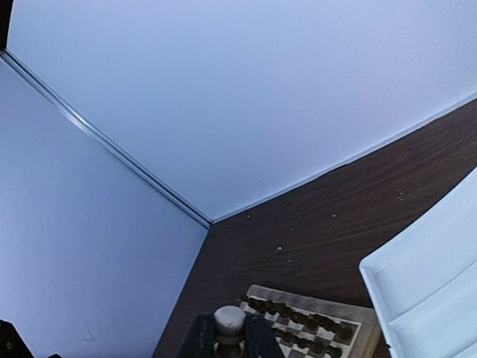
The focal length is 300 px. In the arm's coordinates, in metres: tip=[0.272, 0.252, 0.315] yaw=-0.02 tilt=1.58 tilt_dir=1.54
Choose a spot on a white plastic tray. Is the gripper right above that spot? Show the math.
White plastic tray: pixel (434, 279)
Where the gripper would land: below the image
Offset right in the image ~ 0.061 m
Offset up in the image ~ 0.155 m
Image right, in the arm's axes = (cos(yaw), sin(yaw)) = (cos(-0.02), sin(-0.02)) = (1.000, -0.020)
Image up, in the arm's axes = (-sin(yaw), cos(yaw)) = (0.020, 1.000)
Move = offset right * image right + offset up * image up = 0.061 * (1.000, -0.020) + 0.155 * (0.020, 1.000) = (0.064, 0.154) m
Target = tip + move = (0.272, 0.252) + (0.064, 0.154) = (0.336, 0.406) m
Length of the move = sqrt(0.064**2 + 0.154**2) = 0.167 m
Lined up (within 0.02 m)? 0.167 >= 0.02, so no
